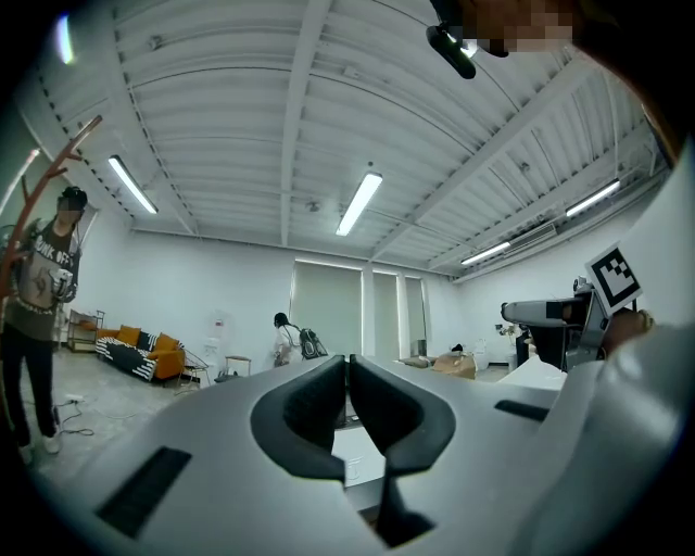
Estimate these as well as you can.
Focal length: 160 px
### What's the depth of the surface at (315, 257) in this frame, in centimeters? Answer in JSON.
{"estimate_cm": 415.9}

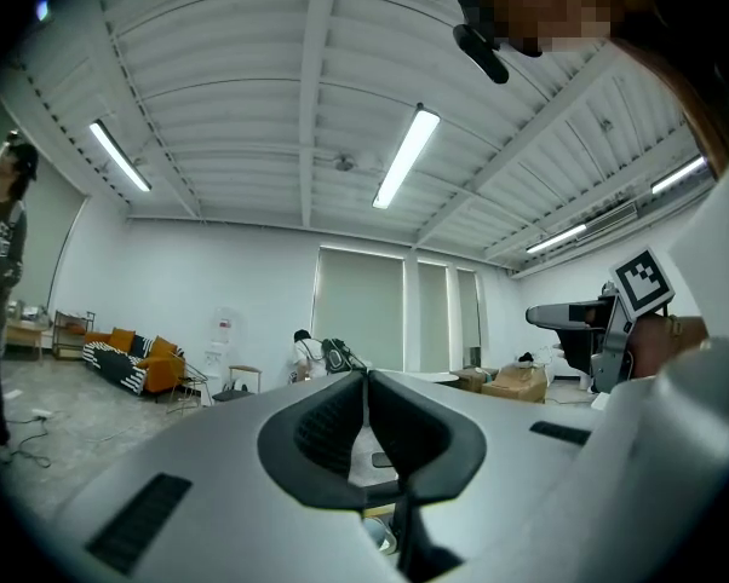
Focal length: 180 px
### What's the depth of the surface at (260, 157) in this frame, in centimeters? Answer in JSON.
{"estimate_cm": 188.6}

